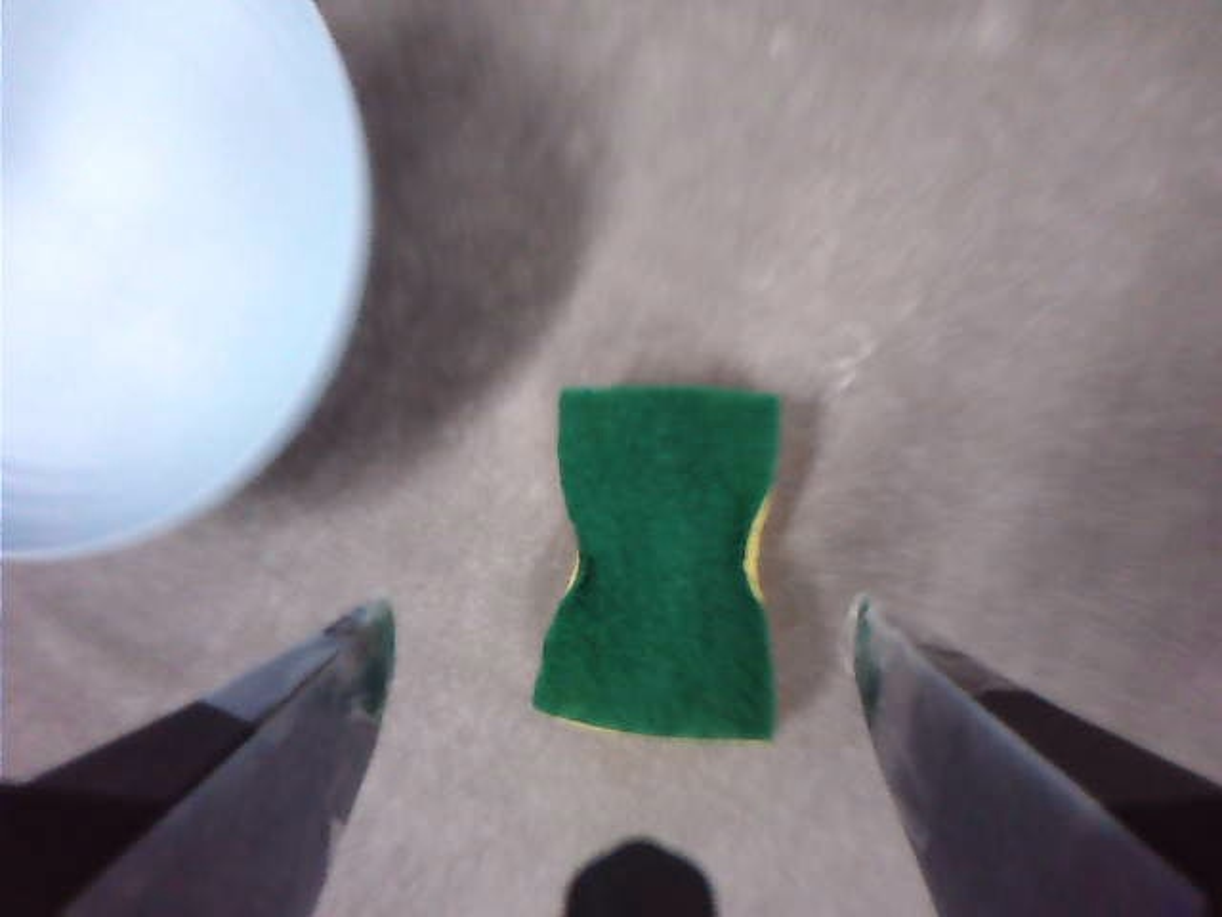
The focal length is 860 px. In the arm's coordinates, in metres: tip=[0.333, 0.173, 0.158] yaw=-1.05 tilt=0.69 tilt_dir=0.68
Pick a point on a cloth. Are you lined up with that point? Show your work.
Cloth: pixel (665, 562)
Where the gripper would land if lowered straight down: (672, 670)
Error right in the picture ~ -0.002 m
Error up in the picture ~ 0.030 m
Picture right, in the arm's axes = (cos(yaw), sin(yaw)) = (cos(-1.05), sin(-1.05)) = (0.498, -0.867)
Picture up, in the arm's axes = (-sin(yaw), cos(yaw)) = (0.867, 0.498)
Move = error right * picture right + error up * picture up = -0.002 * (0.498, -0.867) + 0.030 * (0.867, 0.498) = (0.025, 0.017) m
Target = tip + move = (0.333, 0.173) + (0.025, 0.017) = (0.358, 0.190) m
Distance to move = sqrt(0.025**2 + 0.017**2) = 0.030 m
Lined up (within 0.02 m)? 0.030 >= 0.02, so no
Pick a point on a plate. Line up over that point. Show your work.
Plate: pixel (151, 251)
Where the gripper would land if lowered straight down: (672, 670)
Error right in the picture ~ -0.180 m
Error up in the picture ~ 0.141 m
Picture right, in the arm's axes = (cos(yaw), sin(yaw)) = (cos(-1.05), sin(-1.05)) = (0.498, -0.867)
Picture up, in the arm's axes = (-sin(yaw), cos(yaw)) = (0.867, 0.498)
Move = error right * picture right + error up * picture up = -0.180 * (0.498, -0.867) + 0.141 * (0.867, 0.498) = (0.033, 0.226) m
Target = tip + move = (0.333, 0.173) + (0.033, 0.226) = (0.366, 0.399) m
Distance to move = sqrt(0.033**2 + 0.226**2) = 0.228 m
Already lined up (within 0.02 m)? 0.228 >= 0.02, so no
